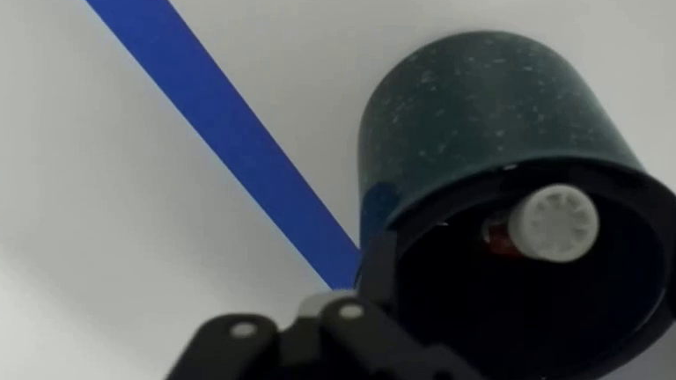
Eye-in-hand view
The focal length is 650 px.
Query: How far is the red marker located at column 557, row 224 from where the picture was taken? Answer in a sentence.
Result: It's 0.151 metres away.
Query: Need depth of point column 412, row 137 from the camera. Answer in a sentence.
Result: That's 0.190 metres.
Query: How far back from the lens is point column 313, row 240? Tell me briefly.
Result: Roughly 0.287 metres.
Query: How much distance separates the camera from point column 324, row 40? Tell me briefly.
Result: Maybe 0.229 metres.
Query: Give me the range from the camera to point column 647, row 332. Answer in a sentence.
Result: Its depth is about 0.194 metres.
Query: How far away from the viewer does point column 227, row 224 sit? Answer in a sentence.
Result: It's about 0.281 metres away.
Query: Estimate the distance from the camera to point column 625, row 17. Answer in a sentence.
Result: The camera is 0.221 metres from point column 625, row 17.
